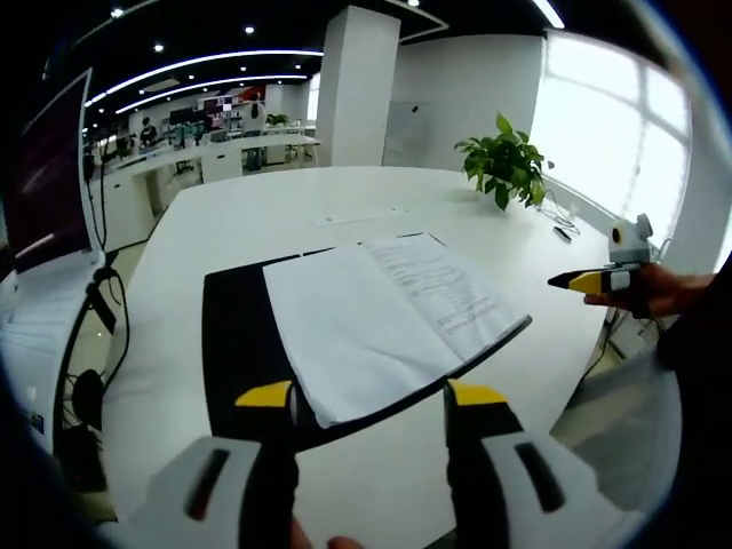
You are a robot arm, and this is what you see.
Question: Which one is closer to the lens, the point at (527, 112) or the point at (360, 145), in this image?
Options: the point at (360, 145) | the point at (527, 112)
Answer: the point at (527, 112)

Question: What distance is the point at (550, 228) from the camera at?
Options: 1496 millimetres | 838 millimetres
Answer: 838 millimetres

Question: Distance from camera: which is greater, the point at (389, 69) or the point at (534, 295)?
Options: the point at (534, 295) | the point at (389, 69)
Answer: the point at (389, 69)

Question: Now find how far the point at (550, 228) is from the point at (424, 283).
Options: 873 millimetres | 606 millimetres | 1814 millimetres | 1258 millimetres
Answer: 873 millimetres

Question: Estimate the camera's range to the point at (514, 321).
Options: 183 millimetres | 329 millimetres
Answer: 329 millimetres

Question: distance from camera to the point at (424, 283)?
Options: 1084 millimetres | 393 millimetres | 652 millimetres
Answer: 393 millimetres

